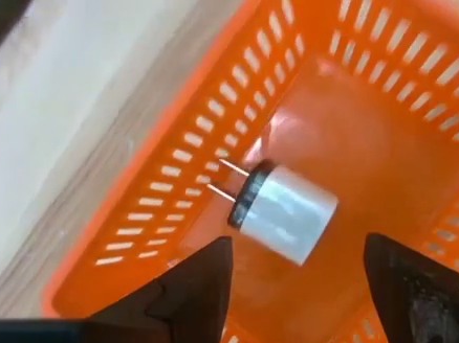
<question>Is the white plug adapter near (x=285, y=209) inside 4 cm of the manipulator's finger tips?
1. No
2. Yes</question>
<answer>2</answer>
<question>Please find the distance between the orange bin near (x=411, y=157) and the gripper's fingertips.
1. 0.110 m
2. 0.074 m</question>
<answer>2</answer>
